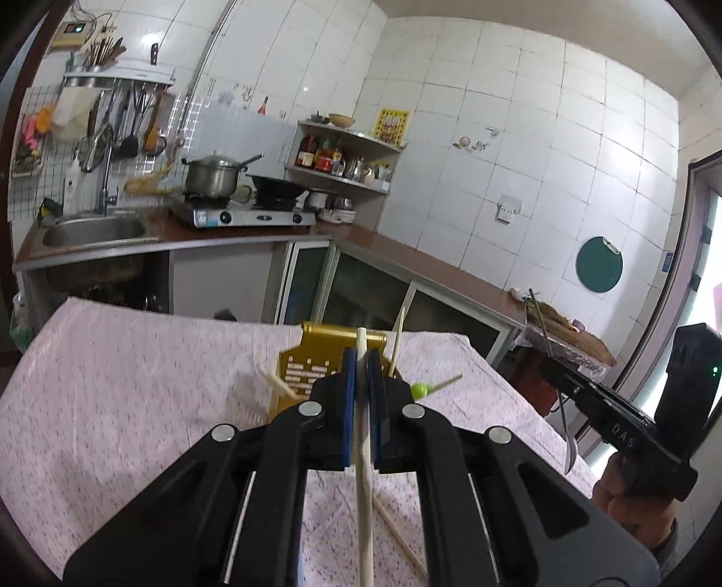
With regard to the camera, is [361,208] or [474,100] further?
[361,208]

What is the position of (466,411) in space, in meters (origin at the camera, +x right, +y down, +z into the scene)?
(0.207, 0.239, 0.478)

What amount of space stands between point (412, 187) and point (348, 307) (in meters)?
0.939

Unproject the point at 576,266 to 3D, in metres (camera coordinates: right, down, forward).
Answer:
(1.313, -0.137, 1.325)

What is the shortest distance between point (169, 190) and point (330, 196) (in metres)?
1.191

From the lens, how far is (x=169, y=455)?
0.225m

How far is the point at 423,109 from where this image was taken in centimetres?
165.8

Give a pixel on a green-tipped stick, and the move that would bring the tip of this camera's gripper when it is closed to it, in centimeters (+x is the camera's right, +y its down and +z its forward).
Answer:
(422, 389), offset (6.4, 6.9, 14.1)

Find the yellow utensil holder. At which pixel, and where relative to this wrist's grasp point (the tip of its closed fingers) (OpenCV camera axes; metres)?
[312, 361], offset (-0.058, 0.053, 0.193)

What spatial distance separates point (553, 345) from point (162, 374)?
1.427 meters

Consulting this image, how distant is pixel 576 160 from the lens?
1188 mm

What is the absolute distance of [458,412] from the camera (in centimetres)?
47.5

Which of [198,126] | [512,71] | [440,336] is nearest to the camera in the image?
[440,336]

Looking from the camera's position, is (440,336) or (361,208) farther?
(361,208)

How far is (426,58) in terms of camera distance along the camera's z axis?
1.535 metres

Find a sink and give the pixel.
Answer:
(94, 233)

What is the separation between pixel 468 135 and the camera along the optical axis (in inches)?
60.79

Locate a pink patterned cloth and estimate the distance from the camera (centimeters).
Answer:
[135, 384], 28.6 centimeters

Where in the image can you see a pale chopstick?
(364, 488)

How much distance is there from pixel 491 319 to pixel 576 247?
33.19 inches

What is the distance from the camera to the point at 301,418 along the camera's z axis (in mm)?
74

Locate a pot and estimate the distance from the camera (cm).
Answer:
(212,178), 97.0 cm

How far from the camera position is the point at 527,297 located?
1.416 meters
